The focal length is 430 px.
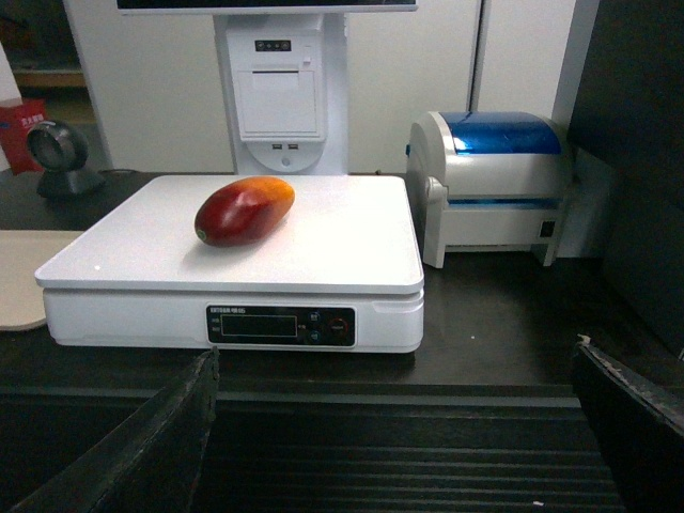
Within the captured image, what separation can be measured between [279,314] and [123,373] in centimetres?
16.1

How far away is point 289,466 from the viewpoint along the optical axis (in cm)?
44.0

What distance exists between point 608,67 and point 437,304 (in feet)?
0.983

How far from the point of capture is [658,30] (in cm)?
36.3

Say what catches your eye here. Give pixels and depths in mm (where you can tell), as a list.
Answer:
- scale (342,246)
- dark red mango (244,210): 401 mm

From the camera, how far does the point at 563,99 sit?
0.528 metres

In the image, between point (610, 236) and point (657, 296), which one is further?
point (610, 236)

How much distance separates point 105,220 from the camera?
0.484 m

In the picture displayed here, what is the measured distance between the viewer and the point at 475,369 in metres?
0.405

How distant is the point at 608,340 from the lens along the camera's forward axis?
439 mm

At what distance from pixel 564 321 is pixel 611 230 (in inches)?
6.24

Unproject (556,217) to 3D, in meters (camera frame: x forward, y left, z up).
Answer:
(0.523, -0.251, 0.060)

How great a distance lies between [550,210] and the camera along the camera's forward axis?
518 mm

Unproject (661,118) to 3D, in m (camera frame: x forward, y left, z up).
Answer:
(0.357, -0.259, 0.124)

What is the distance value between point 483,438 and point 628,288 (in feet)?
0.814

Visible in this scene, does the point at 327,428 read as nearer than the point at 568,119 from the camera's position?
Yes

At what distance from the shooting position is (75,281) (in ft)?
1.237
